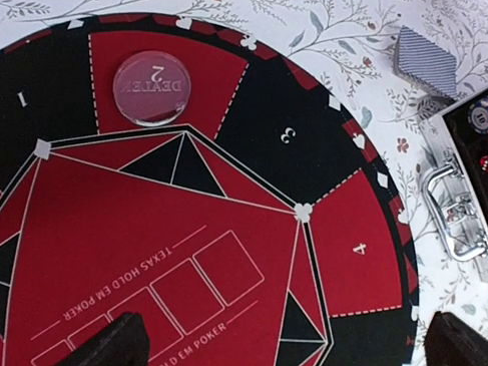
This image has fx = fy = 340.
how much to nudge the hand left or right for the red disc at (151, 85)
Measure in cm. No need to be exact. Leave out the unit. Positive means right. -10
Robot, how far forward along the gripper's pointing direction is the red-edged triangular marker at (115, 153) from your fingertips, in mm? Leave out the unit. 142
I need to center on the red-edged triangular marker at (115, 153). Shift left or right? left
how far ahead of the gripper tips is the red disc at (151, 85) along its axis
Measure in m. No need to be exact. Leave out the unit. 0.18
